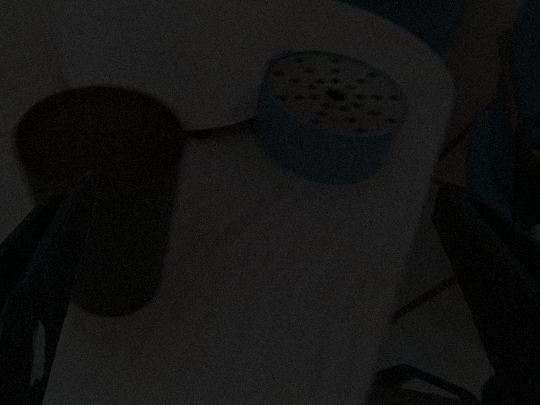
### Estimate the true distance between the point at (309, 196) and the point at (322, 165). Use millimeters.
26 mm

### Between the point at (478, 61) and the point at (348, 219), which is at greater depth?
The point at (478, 61)

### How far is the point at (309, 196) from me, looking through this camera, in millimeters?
386 mm

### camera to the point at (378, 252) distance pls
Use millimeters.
353 mm

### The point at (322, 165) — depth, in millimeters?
386 mm

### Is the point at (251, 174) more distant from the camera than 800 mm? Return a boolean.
False

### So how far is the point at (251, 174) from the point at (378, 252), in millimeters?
120 mm

